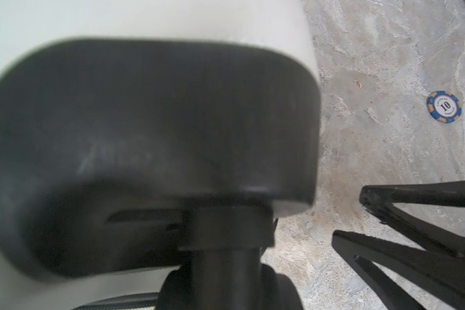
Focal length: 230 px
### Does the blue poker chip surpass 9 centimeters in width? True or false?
false

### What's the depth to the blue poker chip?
28.7 centimeters

